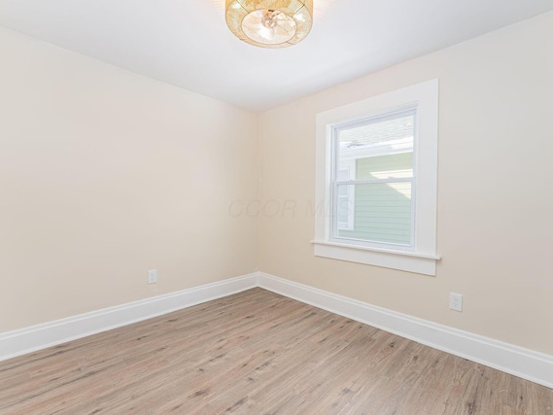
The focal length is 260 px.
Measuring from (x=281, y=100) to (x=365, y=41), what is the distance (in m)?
1.35

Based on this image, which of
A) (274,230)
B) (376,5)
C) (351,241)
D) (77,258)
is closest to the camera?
(376,5)

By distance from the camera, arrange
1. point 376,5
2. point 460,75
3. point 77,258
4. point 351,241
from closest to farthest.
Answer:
point 376,5 < point 460,75 < point 77,258 < point 351,241

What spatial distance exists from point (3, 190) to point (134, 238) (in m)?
0.95

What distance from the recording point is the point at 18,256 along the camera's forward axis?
2.06 meters

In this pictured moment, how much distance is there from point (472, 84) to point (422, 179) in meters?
0.77

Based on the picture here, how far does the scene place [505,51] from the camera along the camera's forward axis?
5.75 ft

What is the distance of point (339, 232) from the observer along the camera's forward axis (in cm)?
288

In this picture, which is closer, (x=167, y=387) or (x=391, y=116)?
(x=167, y=387)

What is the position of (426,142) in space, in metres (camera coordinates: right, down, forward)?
(1.24, -0.54, 2.12)

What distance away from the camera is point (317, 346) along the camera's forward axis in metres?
2.10

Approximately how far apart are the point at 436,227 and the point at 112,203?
282 centimetres

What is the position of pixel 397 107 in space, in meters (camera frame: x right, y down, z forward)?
(1.08, -0.89, 2.30)

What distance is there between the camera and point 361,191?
8.91 feet

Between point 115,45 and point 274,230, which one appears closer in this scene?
point 115,45

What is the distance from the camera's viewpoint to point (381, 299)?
7.86 ft

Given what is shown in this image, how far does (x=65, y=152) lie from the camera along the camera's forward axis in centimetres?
224

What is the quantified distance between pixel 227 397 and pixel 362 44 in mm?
2592

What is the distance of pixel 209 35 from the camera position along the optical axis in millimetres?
1973

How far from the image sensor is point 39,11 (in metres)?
1.82

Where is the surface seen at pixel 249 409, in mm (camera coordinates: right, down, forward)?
(-145, 1112, 1465)

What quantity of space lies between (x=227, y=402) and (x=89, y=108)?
2.50 meters

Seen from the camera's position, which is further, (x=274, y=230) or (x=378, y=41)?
(x=274, y=230)
